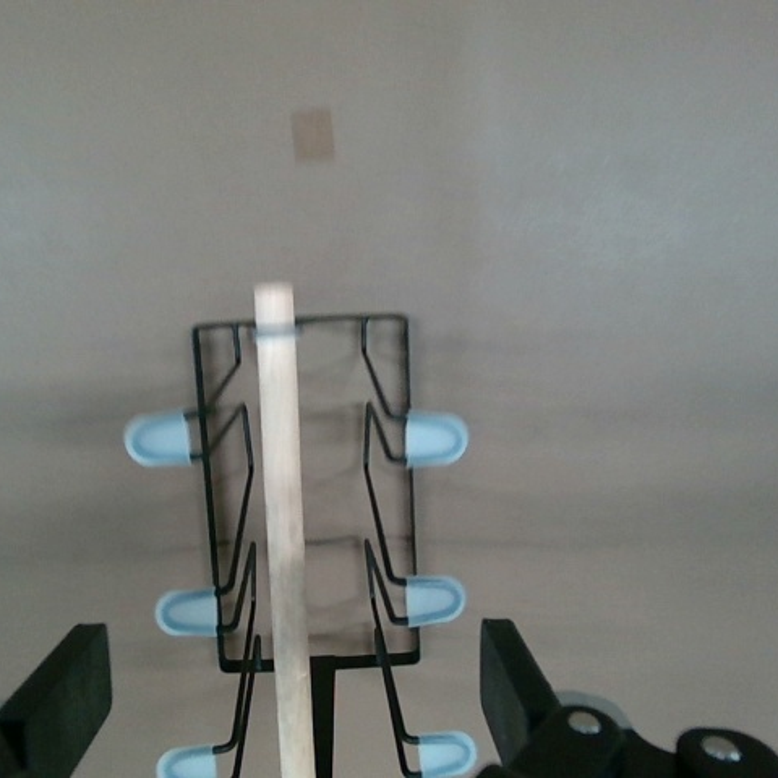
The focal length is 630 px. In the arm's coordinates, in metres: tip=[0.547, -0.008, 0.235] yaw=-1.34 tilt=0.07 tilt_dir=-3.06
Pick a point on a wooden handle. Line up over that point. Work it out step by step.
Wooden handle: at (282, 519)
Going straight down, the gripper lands at: (324, 435)
Gap right in the image ≈ -0.011 m
Gap up in the image ≈ 0.007 m (measured parallel to the ground, though from here the point appears below the landing spot)
Image right, in the arm's axes = (cos(yaw), sin(yaw)) = (cos(-1.34), sin(-1.34)) = (0.229, -0.973)
Image up, in the arm's axes = (-sin(yaw), cos(yaw)) = (0.973, 0.229)
Move = gap right · image right + gap up · image up = -0.011 · (0.229, -0.973) + 0.007 · (0.973, 0.229) = (0.004, 0.012) m
Target = tip + move = (0.547, -0.008) + (0.004, 0.012) = (0.551, 0.004) m
Distance to move = √(0.004² + 0.012²) = 0.013 m
Lined up before moving (within 0.02 m)? 0.013 < 0.02, so yes
